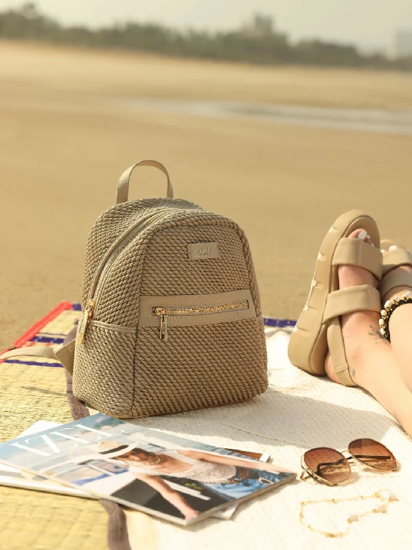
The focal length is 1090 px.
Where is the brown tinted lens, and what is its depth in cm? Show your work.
Position in the image: (373, 454)
Endpoints: (349, 443), (395, 465)
Apparent span = √((395 − 349)² + (465 − 443)²) = 51 px
True span ≈ 5.9 cm
Depth = focal length × true span ÷ apparent span = 1090 × 5.9 ÷ 51 = 126.1 cm
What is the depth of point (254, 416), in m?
1.421
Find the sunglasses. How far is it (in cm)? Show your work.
Position in the image: (340, 463)
Endpoints: (303, 468), (391, 454)
Apparent span = √((391 − 303)² + (468 − 454)²) = 89 px
True span ≈ 10.3 cm
Depth = focal length × true span ÷ apparent span = 1090 × 10.3 ÷ 89 = 126.1 cm
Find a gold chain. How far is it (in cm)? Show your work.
Position in the image: (352, 517)
Endpoints: (301, 522), (397, 498)
Apparent span = √((397 − 301)² + (522 − 498)²) = 99 px
True span ≈ 11.0 cm
Depth = focal length × true span ÷ apparent span = 1090 × 11.0 ÷ 99 = 121.1 cm
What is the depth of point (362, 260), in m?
1.609
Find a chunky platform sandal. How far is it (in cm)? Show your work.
Position in the image: (336, 300)
Endpoints: (312, 372), (362, 212)
Apparent span = √((362 − 312)² + (372 − 212)²) = 168 px
True span ≈ 24.8 cm
Depth = focal length × true span ÷ apparent span = 1090 × 24.8 ÷ 168 = 160.9 cm
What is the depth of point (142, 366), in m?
1.382
